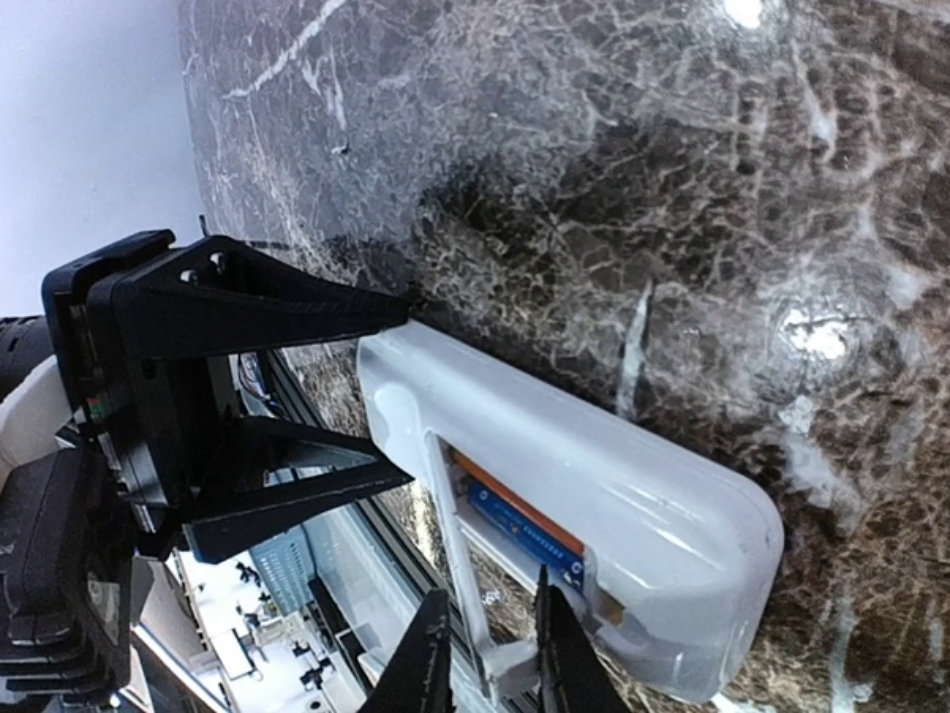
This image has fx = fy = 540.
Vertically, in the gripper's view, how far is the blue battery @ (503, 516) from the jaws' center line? Up 0.6cm
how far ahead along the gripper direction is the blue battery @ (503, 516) 2.0cm
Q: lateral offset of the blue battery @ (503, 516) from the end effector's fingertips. Right 0.2cm
